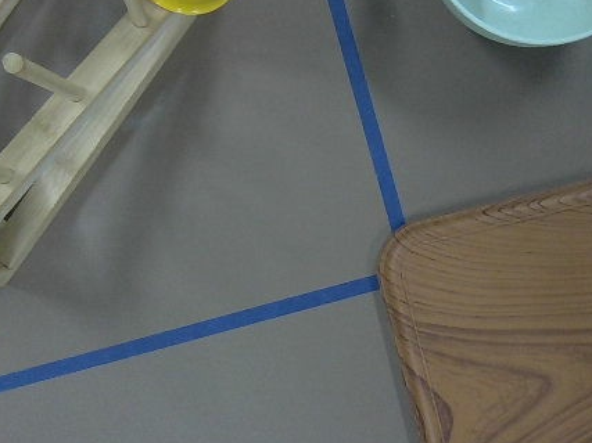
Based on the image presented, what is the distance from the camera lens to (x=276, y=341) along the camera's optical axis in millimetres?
418

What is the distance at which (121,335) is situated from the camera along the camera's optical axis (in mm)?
421

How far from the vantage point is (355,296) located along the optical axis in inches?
16.43

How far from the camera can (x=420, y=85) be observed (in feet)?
1.367

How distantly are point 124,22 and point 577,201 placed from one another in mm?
295

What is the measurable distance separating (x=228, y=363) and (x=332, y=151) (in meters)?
0.153

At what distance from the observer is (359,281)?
41.7 centimetres

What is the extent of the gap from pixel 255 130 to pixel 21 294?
186 millimetres

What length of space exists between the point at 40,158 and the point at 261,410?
0.677ft

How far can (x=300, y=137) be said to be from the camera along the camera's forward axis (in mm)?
419

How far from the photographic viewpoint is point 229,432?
41.8cm

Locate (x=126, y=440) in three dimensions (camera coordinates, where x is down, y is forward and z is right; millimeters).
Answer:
(142, 420, -109)

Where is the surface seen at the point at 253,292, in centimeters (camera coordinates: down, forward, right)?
(4.6, 41.9, -2.8)

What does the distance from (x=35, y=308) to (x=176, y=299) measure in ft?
0.303

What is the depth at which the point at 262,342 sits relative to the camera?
418 millimetres

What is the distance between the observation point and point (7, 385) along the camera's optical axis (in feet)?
1.384

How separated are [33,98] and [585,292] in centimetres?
37.5

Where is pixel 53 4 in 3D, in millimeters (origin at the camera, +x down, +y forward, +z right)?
(-143, 423, -160)
